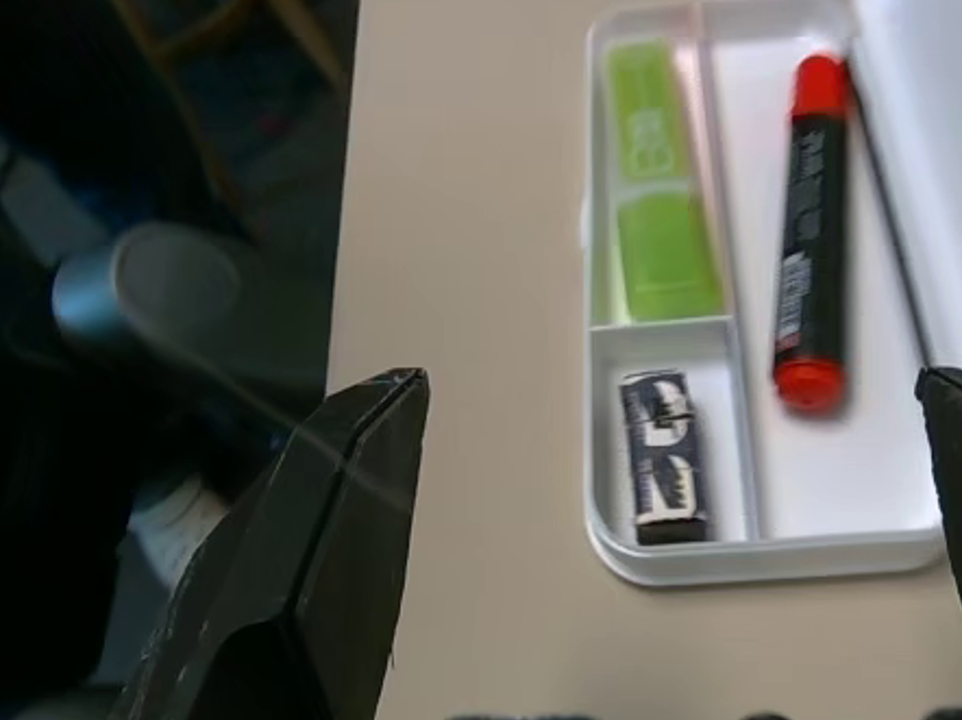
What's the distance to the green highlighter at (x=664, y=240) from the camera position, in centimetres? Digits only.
23.7
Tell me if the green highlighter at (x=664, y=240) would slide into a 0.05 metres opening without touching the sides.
Yes
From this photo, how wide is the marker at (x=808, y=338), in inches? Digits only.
0.6
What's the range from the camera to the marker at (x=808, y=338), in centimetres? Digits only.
21.1
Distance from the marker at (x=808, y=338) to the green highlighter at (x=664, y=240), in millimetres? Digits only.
51
